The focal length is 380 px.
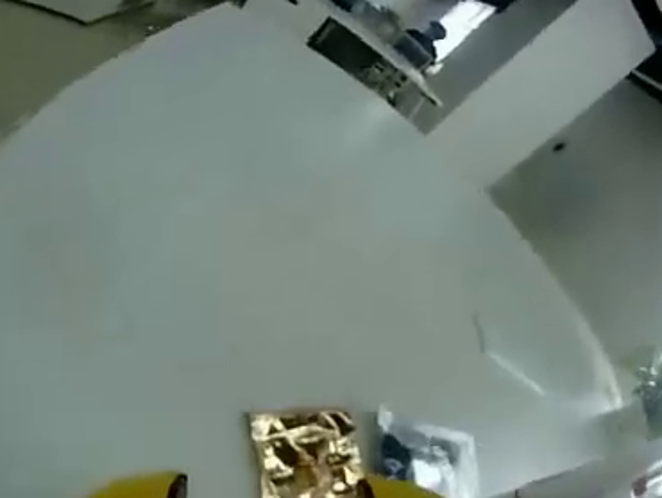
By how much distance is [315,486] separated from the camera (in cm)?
15.3

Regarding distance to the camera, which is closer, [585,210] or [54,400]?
[54,400]

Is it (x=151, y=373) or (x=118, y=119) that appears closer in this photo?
(x=151, y=373)

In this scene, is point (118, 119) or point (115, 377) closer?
point (115, 377)

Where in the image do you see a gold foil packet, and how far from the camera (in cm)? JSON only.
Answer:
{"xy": [303, 475], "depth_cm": 15.2}

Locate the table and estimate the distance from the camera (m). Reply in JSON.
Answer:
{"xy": [188, 251], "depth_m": 0.190}

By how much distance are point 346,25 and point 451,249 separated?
1852 millimetres

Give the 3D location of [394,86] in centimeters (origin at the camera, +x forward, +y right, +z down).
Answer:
(276.5, 52.5, -127.5)

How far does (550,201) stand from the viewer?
2.75 meters

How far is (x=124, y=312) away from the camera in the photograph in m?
0.14

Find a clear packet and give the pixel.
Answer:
(423, 454)

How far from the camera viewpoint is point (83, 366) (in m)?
0.12

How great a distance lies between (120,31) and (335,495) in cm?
260.0

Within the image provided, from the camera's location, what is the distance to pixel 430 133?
2.44 m

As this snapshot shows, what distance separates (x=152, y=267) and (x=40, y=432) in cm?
9.6

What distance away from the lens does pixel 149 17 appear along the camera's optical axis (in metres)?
2.18

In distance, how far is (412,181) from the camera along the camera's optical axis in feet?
1.73

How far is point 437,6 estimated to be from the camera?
441.2 centimetres

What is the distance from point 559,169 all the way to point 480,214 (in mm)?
2712

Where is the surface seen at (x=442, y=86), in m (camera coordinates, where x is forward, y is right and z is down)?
(2.510, 0.836, -1.190)
